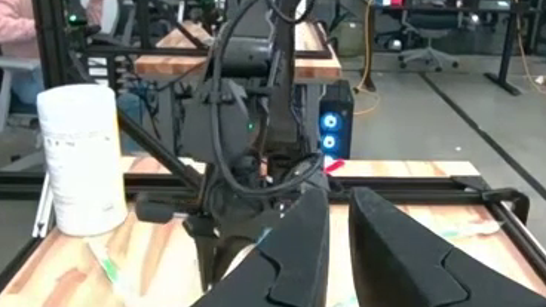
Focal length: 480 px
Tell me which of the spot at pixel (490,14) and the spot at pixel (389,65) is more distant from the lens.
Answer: spot at pixel (389,65)
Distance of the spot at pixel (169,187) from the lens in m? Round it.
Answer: 0.9
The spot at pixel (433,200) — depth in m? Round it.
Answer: 0.8
